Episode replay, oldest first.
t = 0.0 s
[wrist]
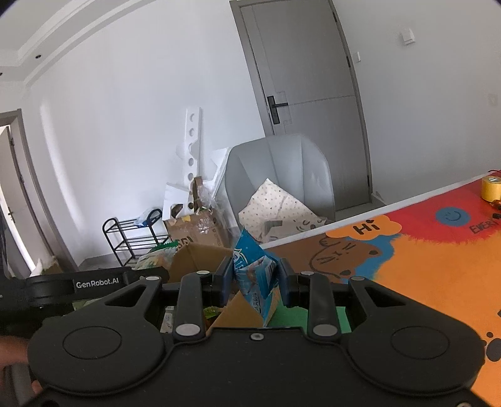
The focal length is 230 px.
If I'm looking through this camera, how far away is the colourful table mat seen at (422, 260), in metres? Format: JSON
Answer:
{"estimate_m": 0.32}
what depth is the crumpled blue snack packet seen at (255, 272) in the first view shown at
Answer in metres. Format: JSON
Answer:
{"estimate_m": 0.13}
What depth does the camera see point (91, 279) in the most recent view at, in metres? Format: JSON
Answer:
{"estimate_m": 0.13}
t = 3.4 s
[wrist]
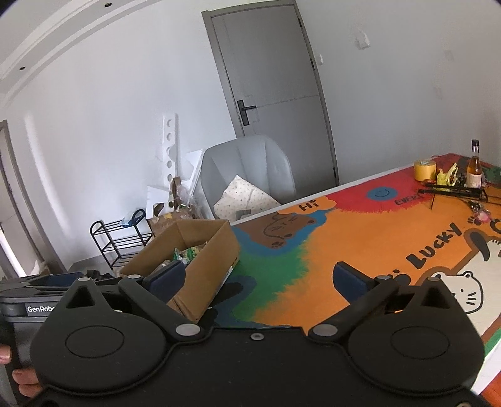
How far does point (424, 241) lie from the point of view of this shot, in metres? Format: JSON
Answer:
{"estimate_m": 0.38}
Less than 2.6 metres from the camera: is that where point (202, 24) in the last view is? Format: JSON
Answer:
{"estimate": true}
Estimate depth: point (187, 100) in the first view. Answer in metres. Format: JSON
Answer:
{"estimate_m": 1.65}
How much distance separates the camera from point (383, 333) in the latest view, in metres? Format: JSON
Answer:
{"estimate_m": 0.05}
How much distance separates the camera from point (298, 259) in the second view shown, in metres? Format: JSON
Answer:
{"estimate_m": 0.45}
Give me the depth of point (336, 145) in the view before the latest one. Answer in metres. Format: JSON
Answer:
{"estimate_m": 1.83}
